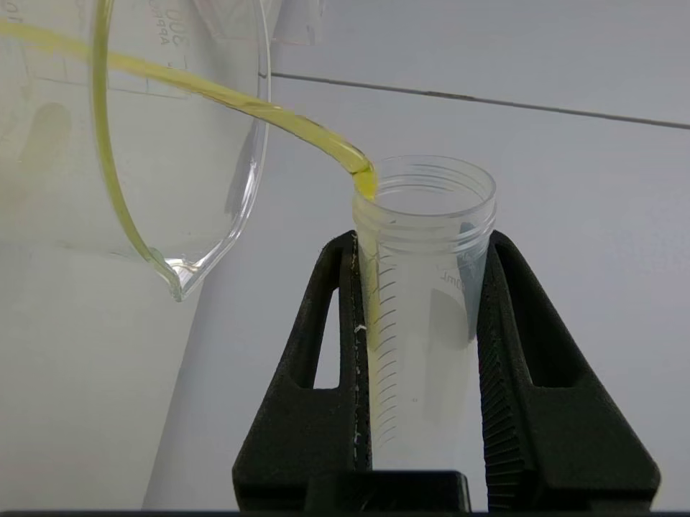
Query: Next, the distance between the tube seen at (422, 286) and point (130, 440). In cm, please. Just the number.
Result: 24.1
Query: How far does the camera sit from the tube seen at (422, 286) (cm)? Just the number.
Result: 15.3
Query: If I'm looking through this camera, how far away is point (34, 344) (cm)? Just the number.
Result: 21.2
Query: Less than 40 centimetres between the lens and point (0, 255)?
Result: Yep
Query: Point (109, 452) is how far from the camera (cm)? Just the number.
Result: 27.9
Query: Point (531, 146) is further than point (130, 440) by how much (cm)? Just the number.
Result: 10.0
